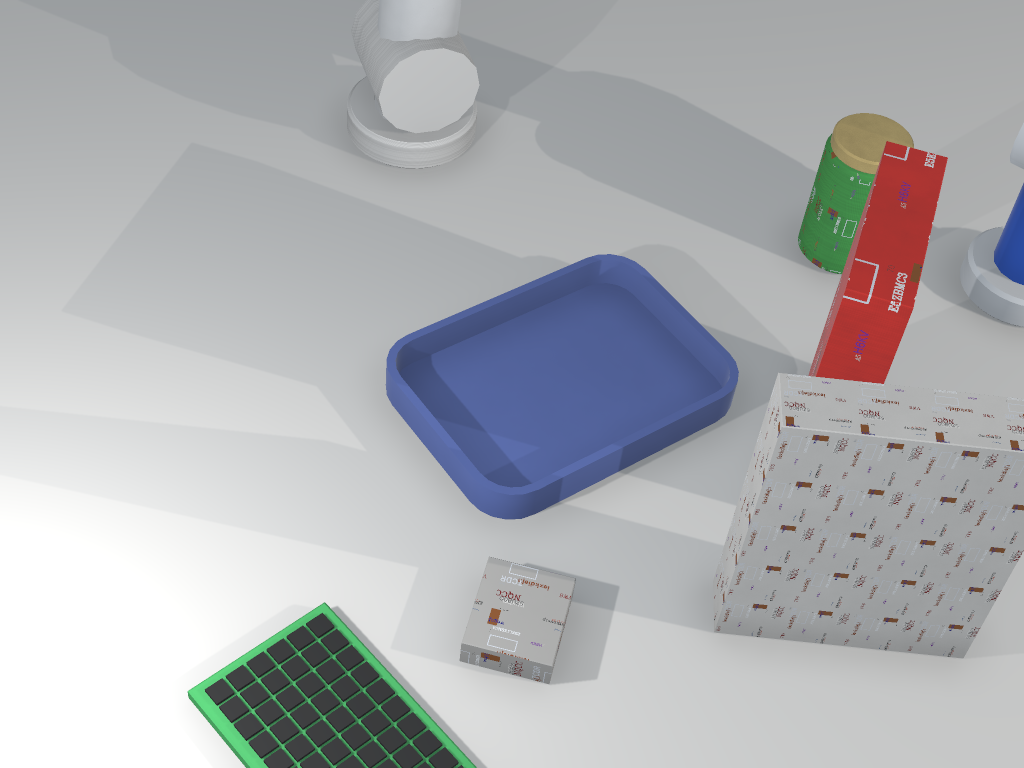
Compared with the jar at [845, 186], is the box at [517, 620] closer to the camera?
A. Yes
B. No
A.

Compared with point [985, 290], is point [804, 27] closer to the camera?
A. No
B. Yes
A.

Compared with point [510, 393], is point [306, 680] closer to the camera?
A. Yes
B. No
A.

